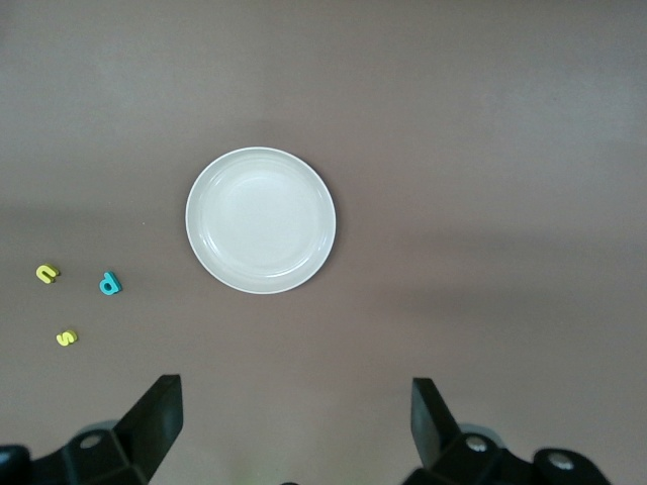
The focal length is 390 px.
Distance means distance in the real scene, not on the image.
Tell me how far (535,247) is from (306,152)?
34.5 cm

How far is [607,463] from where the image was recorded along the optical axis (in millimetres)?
627

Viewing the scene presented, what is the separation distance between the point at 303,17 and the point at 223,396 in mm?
555

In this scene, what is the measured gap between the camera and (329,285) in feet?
1.858

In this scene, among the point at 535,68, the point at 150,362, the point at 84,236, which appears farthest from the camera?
the point at 150,362

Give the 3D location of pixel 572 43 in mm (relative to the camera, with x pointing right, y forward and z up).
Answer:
(308, 484, 250)

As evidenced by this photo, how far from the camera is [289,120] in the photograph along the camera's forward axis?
511 millimetres

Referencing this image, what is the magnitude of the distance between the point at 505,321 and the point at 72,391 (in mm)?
681

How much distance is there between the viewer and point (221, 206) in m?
0.535

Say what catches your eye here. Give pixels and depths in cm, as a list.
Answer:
- beige plate (261, 219): 54.0 cm

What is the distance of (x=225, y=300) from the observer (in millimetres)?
575

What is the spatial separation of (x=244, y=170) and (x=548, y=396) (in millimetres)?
572

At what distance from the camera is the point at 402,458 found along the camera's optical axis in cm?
63.8

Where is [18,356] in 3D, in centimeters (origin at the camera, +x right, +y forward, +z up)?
(-47.8, 60.2, -17.4)

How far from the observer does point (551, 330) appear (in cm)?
57.7

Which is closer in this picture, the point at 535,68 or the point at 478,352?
the point at 535,68

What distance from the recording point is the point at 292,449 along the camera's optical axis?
637 mm

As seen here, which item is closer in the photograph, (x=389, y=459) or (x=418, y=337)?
(x=418, y=337)
